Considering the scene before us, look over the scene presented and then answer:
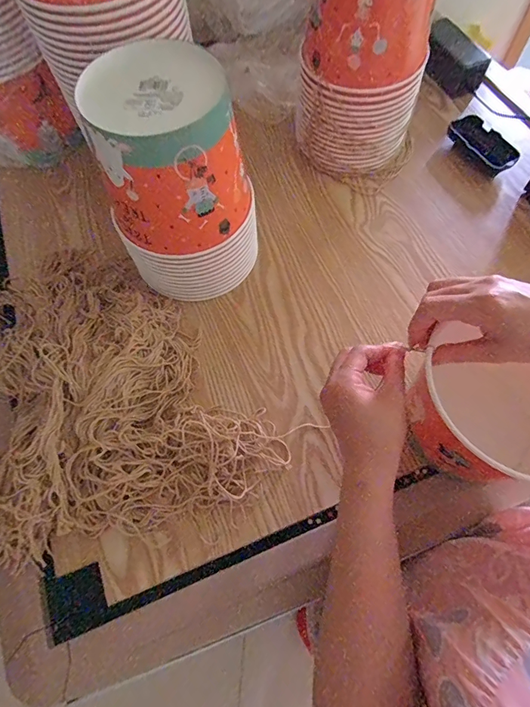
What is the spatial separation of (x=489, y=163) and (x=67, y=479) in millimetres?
674

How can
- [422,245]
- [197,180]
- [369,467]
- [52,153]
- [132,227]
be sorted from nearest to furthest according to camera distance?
1. [369,467]
2. [197,180]
3. [132,227]
4. [422,245]
5. [52,153]

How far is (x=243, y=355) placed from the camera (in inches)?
18.55

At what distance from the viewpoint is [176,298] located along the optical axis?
0.50 m

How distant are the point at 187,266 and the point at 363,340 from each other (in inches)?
9.21

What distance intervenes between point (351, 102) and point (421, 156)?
153mm

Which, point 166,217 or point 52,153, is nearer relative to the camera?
point 166,217

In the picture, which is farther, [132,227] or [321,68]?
[321,68]

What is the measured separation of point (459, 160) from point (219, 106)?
0.41 meters

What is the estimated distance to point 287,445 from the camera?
42.2 centimetres

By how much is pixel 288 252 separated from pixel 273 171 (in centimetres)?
14.7

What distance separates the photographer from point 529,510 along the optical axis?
373 millimetres

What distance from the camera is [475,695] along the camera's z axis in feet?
0.76

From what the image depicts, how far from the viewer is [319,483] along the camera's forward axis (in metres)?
0.41

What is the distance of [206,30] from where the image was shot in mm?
706

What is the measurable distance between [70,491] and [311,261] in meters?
0.39

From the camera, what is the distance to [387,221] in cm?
54.6

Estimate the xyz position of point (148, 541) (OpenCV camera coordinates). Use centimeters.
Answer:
(-11.4, 18.4, 38.6)

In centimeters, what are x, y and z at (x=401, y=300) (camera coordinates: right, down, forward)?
(17.0, -6.6, 49.2)

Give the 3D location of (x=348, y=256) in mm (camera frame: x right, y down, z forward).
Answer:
(112, -129, 525)

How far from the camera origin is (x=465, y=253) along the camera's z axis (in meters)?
0.52

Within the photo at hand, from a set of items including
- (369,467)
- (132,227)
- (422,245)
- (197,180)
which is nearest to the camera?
(369,467)

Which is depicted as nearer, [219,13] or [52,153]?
[52,153]
